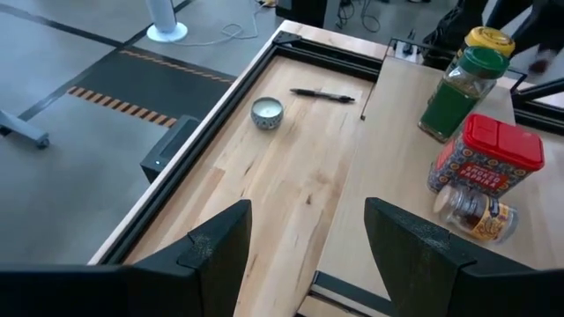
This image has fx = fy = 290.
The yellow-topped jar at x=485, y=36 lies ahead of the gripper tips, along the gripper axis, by 10.2in.
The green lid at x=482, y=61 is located 11.7in from the end effector's fingertips.
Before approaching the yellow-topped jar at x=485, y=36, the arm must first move 8.7in to the right and 3.1in up.
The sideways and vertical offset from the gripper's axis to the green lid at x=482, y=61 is 7.7in to the right and 2.1in up.
